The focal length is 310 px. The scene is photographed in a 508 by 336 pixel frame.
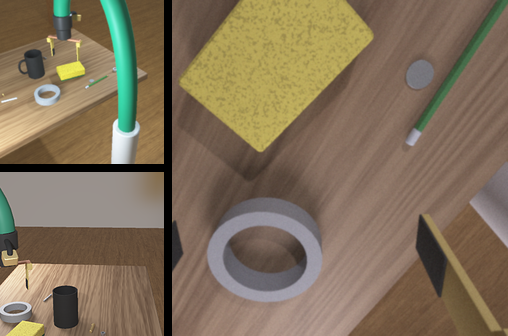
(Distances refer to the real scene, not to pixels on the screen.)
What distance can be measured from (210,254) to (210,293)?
0.257ft

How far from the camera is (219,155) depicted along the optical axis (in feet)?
0.86

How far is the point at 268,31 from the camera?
0.19 meters

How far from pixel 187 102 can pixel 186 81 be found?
4.5 cm

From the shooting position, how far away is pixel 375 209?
0.29 m

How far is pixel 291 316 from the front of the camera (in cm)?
34.6

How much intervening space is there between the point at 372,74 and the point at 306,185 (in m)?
0.11

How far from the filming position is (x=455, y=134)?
268 mm

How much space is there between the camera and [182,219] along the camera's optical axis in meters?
0.28

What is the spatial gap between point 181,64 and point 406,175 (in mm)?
203

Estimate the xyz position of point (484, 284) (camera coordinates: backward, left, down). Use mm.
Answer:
(-1278, -570, 461)

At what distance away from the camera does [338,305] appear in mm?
344

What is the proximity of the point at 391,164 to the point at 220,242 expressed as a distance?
163 millimetres

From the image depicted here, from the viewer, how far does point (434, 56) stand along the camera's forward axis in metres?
0.24

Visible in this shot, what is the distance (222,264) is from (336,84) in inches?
7.38

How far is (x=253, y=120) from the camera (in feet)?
0.70

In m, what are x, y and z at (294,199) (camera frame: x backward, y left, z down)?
(-0.284, 0.041, 0.029)

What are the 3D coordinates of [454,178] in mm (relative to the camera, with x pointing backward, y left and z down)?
(-287, -102, 10)
